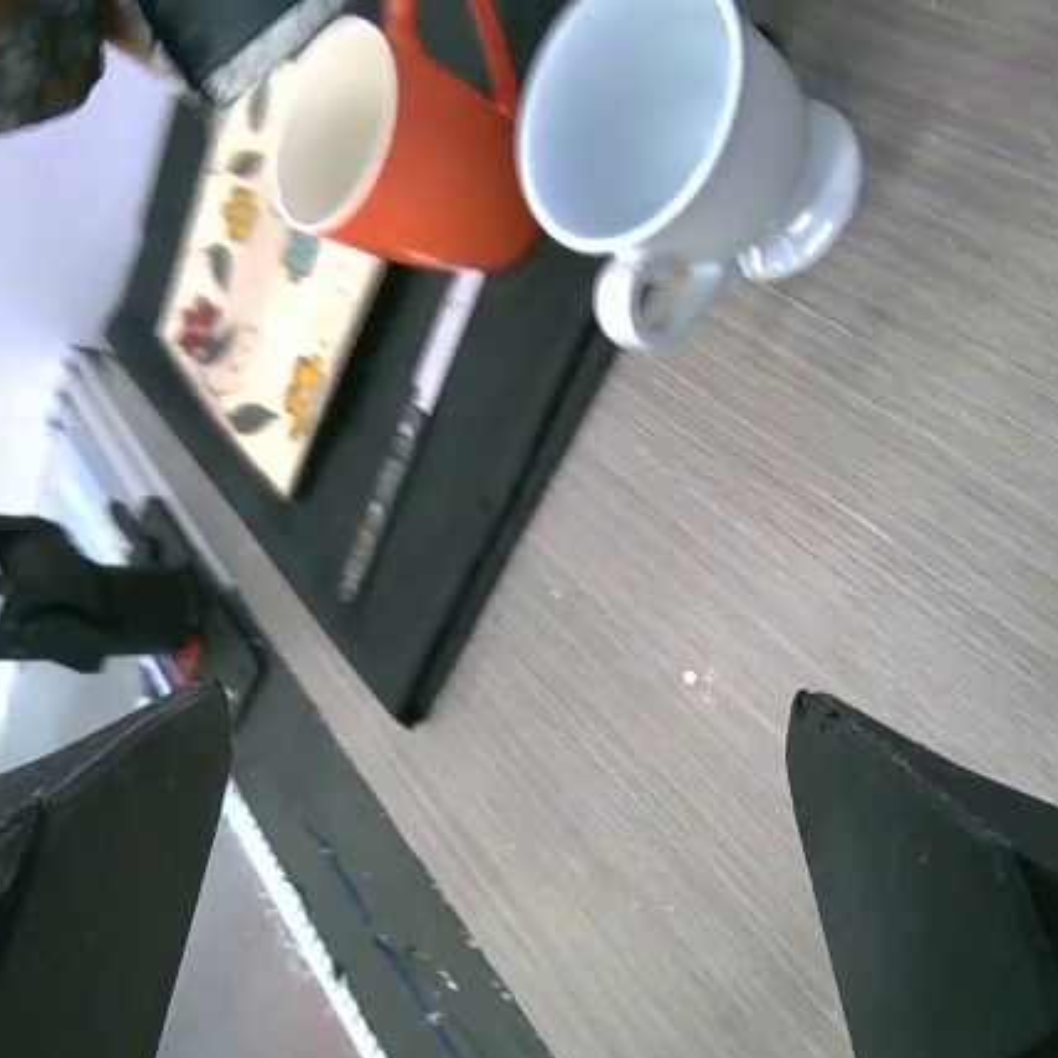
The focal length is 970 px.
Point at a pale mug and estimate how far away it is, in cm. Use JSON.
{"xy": [677, 154], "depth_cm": 34.1}
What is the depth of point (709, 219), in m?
0.30
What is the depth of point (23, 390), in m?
0.83
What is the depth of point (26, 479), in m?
0.88
